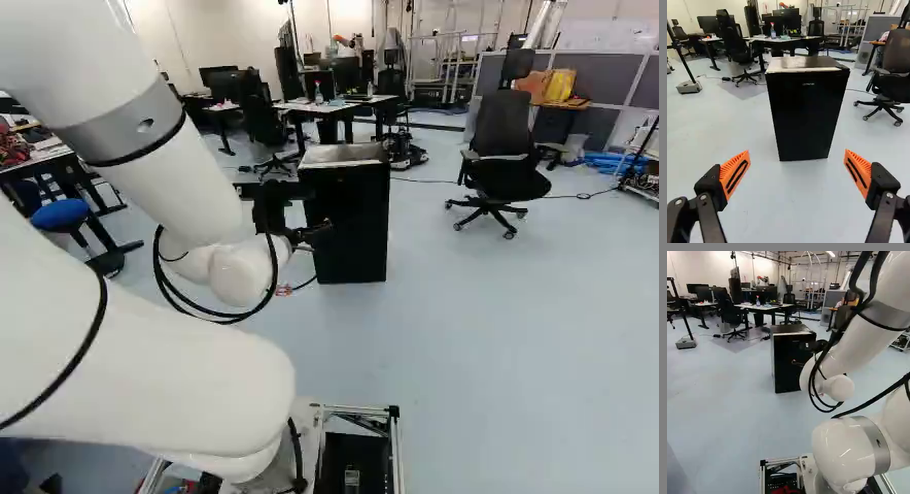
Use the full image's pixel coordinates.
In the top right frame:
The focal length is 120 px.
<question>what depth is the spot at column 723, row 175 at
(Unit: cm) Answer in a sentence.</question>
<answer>In camera coordinates, the spot at column 723, row 175 has a depth of 12.9 centimeters.</answer>
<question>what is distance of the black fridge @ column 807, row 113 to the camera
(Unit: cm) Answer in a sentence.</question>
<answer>In this image, the depth of the black fridge @ column 807, row 113 is roughly 79.6 centimeters.</answer>
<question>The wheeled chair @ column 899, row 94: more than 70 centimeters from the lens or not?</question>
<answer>yes</answer>
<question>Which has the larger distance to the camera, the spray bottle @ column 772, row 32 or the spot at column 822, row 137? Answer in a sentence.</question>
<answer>Of the two, the spray bottle @ column 772, row 32 and the spot at column 822, row 137, the farther is the spray bottle @ column 772, row 32.</answer>
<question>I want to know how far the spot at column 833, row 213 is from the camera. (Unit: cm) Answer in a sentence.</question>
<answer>The range from the camera to the spot at column 833, row 213 is 75.6 centimeters.</answer>
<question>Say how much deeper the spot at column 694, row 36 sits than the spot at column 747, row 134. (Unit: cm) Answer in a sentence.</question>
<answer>Relative to the spot at column 747, row 134, the spot at column 694, row 36 is further back by 377.0 centimeters.</answer>
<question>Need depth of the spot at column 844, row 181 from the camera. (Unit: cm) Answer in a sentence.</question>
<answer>The camera sees the spot at column 844, row 181 at a depth of 91.9 centimeters.</answer>
